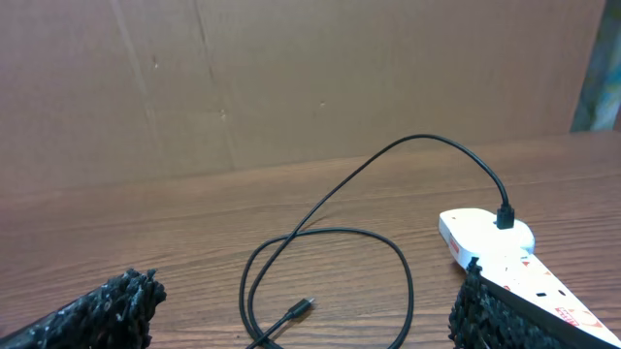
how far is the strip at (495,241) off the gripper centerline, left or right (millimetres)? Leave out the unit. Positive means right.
172

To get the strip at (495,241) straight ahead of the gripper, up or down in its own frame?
down

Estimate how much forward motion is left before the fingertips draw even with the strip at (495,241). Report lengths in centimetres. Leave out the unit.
16.5

